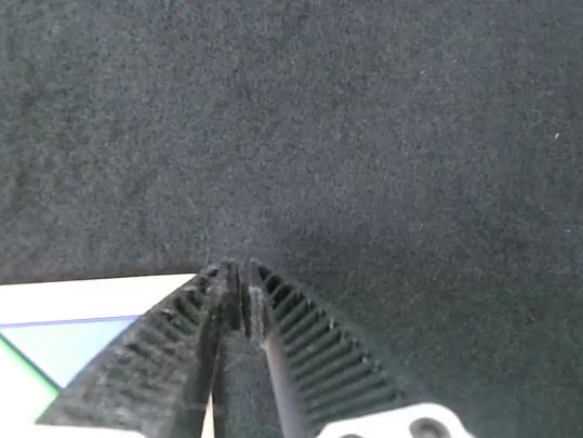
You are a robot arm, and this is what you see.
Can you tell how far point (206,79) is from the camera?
15.5 cm
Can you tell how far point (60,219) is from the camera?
14.8 cm
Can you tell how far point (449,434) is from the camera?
7.8 cm
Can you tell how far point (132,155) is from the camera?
15.1 cm
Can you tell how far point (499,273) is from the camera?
15.8 cm
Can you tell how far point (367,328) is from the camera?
15.3 cm
